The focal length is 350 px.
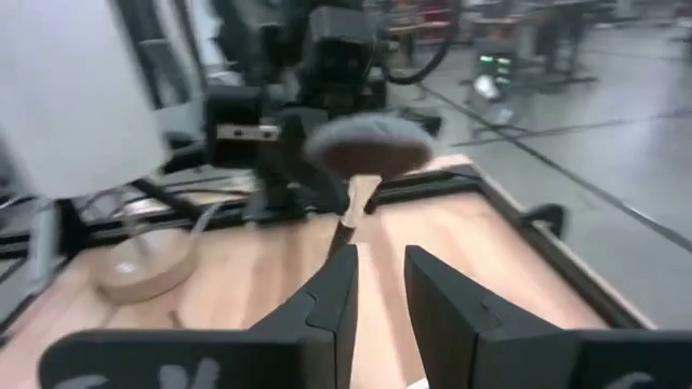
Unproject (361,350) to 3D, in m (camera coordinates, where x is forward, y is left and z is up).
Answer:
(0.377, -0.016, -0.167)

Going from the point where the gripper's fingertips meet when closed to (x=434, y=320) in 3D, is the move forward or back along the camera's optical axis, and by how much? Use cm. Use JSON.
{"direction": "back", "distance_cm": 3.0}

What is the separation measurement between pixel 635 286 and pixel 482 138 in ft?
6.20

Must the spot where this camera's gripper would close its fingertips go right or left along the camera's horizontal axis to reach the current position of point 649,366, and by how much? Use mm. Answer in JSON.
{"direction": "right", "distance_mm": 21}

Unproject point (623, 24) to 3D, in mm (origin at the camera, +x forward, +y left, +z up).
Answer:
(4519, -3592, 2235)

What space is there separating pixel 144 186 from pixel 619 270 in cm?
188.3

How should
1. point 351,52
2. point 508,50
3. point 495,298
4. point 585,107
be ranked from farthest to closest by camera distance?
point 508,50 > point 585,107 > point 351,52 > point 495,298

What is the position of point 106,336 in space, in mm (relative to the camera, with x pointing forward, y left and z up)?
(36, 25, -15)

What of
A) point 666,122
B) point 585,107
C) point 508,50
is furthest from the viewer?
point 508,50

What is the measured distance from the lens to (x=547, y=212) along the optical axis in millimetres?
511

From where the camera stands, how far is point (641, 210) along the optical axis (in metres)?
1.94

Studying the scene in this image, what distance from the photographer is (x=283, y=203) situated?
0.62m

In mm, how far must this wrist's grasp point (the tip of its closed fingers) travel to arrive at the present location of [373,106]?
189

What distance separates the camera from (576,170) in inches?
95.56

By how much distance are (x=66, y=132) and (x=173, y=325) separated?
0.25 metres

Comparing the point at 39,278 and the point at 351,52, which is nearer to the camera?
the point at 351,52

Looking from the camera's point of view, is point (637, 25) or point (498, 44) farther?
point (637, 25)

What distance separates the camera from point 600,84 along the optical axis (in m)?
4.10

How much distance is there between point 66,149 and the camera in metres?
0.38

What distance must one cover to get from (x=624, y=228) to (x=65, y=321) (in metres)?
2.28

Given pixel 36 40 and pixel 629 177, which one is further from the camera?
pixel 629 177

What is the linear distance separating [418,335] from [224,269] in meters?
0.49

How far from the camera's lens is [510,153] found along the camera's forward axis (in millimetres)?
2793

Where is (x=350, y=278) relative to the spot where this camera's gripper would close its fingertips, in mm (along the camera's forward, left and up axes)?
(-27, 10, -1)

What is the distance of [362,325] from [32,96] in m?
0.42

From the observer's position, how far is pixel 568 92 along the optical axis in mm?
3972

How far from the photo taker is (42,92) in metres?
0.35
